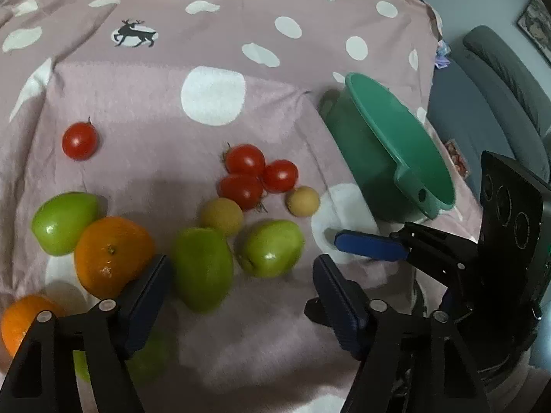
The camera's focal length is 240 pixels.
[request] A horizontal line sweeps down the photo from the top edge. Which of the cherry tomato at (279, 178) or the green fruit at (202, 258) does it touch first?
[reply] the cherry tomato
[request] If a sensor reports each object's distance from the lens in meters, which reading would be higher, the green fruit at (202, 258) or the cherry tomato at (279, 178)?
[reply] the cherry tomato
